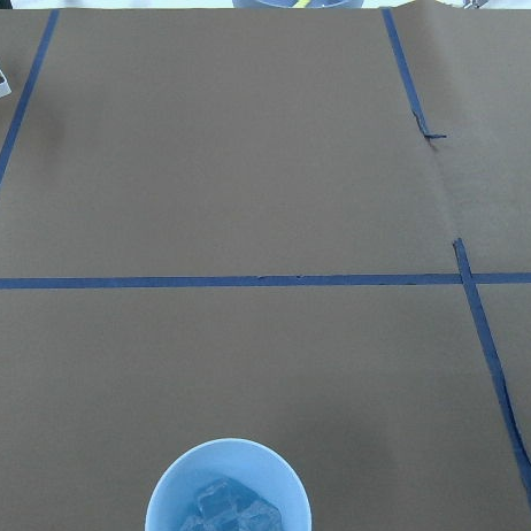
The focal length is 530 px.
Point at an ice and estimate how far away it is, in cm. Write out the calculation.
Location: (233, 520)
Edges: (190, 514), (279, 514)
Size in pixels = 279 - 190 = 89 px
Real size: about 5.0 cm
Depth = focal length * real size / size in pixels = 530 * 5.0 / 89 = 29.8 cm
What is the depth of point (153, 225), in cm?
45.6
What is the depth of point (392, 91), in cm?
56.2
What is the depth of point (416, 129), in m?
0.529
